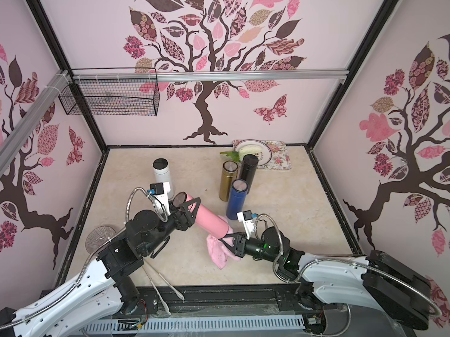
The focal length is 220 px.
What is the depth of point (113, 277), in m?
0.479
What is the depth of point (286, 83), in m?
1.014
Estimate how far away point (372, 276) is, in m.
0.451
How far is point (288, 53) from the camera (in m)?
0.903
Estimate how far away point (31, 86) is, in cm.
73.3
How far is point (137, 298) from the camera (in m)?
0.667
